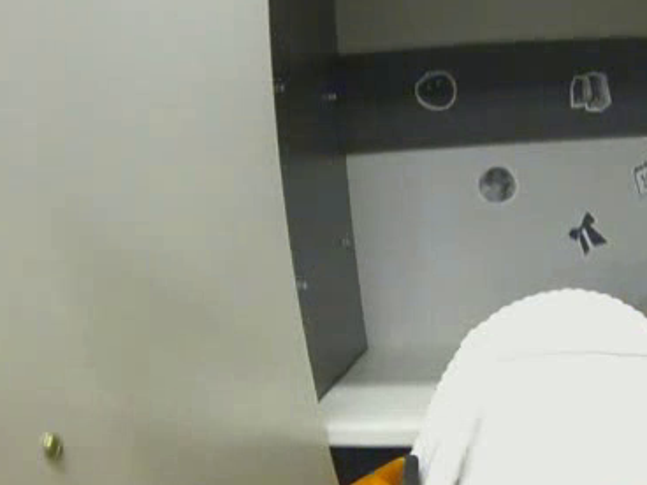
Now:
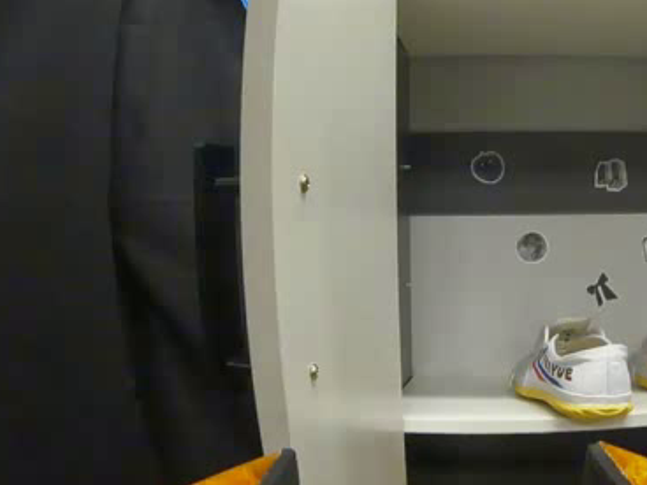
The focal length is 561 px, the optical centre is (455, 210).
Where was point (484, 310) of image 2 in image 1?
[446, 265]
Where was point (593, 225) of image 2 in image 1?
[572, 155]
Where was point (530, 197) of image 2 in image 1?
[491, 124]
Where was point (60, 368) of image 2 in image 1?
hidden
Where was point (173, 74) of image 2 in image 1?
hidden
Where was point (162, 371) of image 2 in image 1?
hidden
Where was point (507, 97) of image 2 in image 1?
[454, 7]
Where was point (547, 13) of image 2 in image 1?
out of view
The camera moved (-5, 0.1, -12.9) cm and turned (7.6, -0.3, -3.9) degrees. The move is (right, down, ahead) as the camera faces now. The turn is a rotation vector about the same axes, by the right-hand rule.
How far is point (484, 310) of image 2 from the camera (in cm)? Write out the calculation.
Same point in image 1: (446, 265)
Lens distortion: too large to triangulate
Depth by eye ≈ 71.5 cm
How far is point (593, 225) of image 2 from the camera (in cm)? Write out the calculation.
Same point in image 1: (572, 155)
Lens distortion: too large to triangulate
Depth by eye ≈ 71.1 cm
